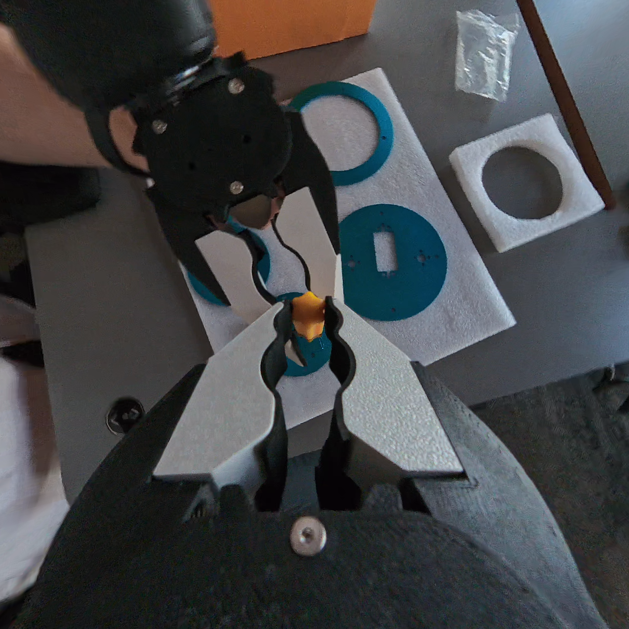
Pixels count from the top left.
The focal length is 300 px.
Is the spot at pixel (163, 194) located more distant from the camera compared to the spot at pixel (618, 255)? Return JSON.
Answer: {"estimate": false}
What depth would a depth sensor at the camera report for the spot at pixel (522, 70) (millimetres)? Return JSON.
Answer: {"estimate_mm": 354}
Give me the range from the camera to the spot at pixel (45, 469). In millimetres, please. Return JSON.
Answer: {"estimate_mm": 284}
